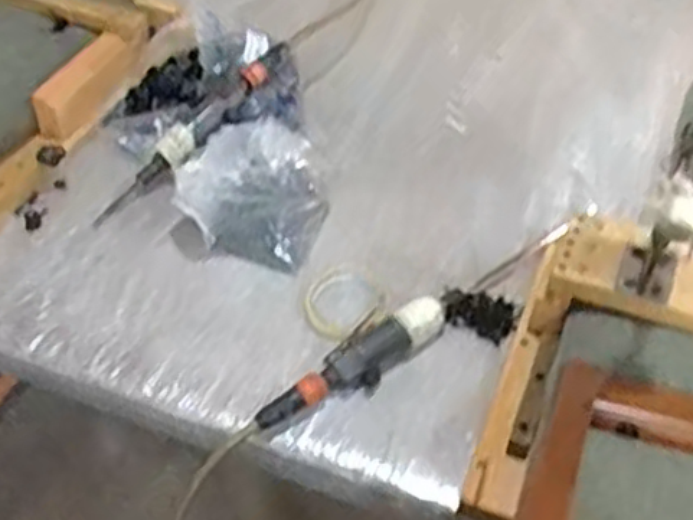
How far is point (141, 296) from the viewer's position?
98.1 cm

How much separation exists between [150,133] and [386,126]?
1.012 feet

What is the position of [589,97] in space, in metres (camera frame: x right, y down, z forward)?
(0.337, -0.225, 1.241)

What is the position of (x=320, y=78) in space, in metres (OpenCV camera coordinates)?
(-0.036, -0.256, 1.270)

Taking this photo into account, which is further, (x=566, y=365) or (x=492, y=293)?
(x=492, y=293)

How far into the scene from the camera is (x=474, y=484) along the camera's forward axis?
80.3 cm

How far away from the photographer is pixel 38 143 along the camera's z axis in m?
1.131

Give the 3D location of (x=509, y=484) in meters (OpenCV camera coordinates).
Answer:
(0.146, 0.202, 0.798)

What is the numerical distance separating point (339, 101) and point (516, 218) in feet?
1.069

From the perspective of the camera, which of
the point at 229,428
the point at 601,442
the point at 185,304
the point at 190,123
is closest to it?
the point at 601,442

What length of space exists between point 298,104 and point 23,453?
2.758ft

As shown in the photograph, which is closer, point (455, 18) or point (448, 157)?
point (448, 157)

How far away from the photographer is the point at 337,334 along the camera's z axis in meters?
0.920

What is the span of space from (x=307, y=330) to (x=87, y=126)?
0.462 m

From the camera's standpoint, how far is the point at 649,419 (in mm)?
780

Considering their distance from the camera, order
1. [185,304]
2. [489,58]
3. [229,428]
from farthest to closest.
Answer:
1. [489,58]
2. [185,304]
3. [229,428]

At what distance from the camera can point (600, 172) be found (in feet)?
3.646

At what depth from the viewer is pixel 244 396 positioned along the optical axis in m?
0.892

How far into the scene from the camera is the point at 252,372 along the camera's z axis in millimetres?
903

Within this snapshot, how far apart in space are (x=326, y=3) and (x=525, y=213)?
0.553 meters

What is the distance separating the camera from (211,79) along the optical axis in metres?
1.168

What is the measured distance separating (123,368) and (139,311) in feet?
0.246

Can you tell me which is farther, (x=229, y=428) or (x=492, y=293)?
(x=492, y=293)
